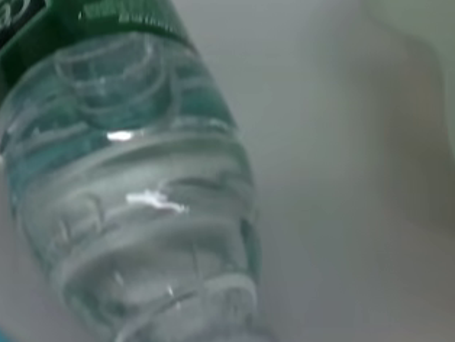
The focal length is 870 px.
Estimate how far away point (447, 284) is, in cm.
24.2
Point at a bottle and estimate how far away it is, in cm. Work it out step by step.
Location: (123, 161)
Opposite edges: (11, 203), (238, 142)
Size in pixels = sqrt((238 - 11)**2 + (203 - 142)**2) = 235 px
True size ~ 5.6 cm
Distance from the camera = focal length * true size / size in pixels = 870 * 5.6 / 235 = 20.7 cm
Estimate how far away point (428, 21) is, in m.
0.260
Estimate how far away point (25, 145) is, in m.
0.208
